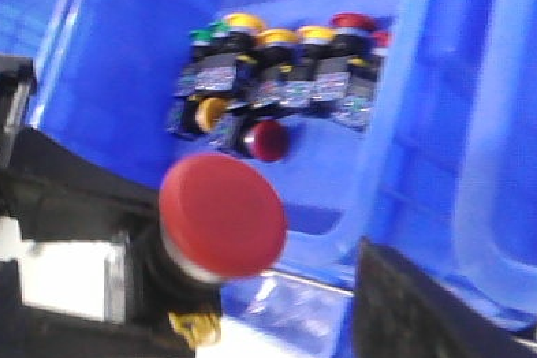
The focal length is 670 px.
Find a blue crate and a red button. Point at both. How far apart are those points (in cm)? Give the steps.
Blue crate: pixel (534, 226), depth ≈ 25.2 cm
Red button: pixel (222, 212), depth ≈ 17.5 cm
Offset in the image plane ≈ 12.2 cm
Depth offset = 25.2 − 17.5 = 7.7 cm
Straight-line distance = √(offset in the image plane² + depth offset²) = √(12.2² + 7.7²) = 14.4 cm
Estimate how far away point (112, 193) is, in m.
0.208
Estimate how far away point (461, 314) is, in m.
0.089
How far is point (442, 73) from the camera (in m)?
0.325
